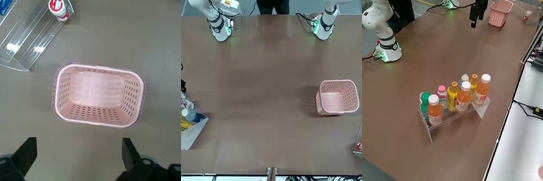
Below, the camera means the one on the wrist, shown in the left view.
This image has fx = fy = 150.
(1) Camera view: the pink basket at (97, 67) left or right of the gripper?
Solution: right
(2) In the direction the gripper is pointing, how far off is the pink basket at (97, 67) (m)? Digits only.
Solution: 0.331
